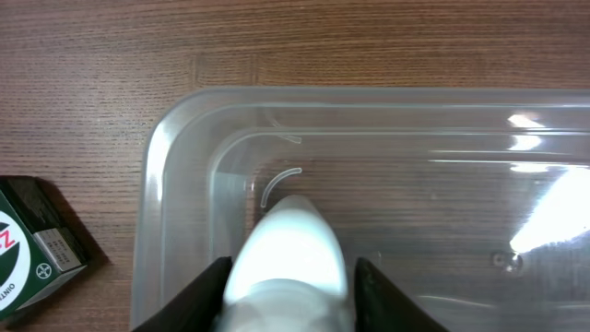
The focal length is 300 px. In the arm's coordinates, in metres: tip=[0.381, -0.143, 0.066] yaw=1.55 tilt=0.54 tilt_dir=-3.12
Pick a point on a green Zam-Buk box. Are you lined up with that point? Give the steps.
Green Zam-Buk box: pixel (41, 254)
Spot straight below the gripper: (298, 236)
Error right in the image ≈ -0.130 m
Error up in the image ≈ -0.007 m
Image right, in the arm's axes = (cos(yaw), sin(yaw)) = (cos(1.55), sin(1.55)) = (0.021, 1.000)
Image up, in the arm's axes = (-sin(yaw), cos(yaw)) = (-1.000, 0.021)
Move = error right × image right + error up × image up = -0.130 × (0.021, 1.000) + (-0.007) × (-1.000, 0.021) = (0.004, -0.130) m
Target = tip + move = (0.381, -0.143) + (0.004, -0.130) = (0.385, -0.273) m
Length of the move = √(0.004² + (-0.130)²) = 0.130 m
Lined up (within 0.02 m)? 0.130 ≥ 0.02, so no
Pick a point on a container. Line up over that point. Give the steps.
Container: pixel (439, 171)
Spot straight below the gripper: (298, 236)
Error right in the image ≈ 0.081 m
Error up in the image ≈ 0.039 m
Image right, in the arm's axes = (cos(yaw), sin(yaw)) = (cos(1.55), sin(1.55)) = (0.021, 1.000)
Image up, in the arm's axes = (-sin(yaw), cos(yaw)) = (-1.000, 0.021)
Move = error right × image right + error up × image up = 0.081 × (0.021, 1.000) + 0.039 × (-1.000, 0.021) = (-0.037, 0.082) m
Target = tip + move = (0.381, -0.143) + (-0.037, 0.082) = (0.344, -0.061) m
Length of the move = √((-0.037)² + 0.082²) = 0.090 m
Already lined up (within 0.02 m)? 0.090 ≥ 0.02, so no
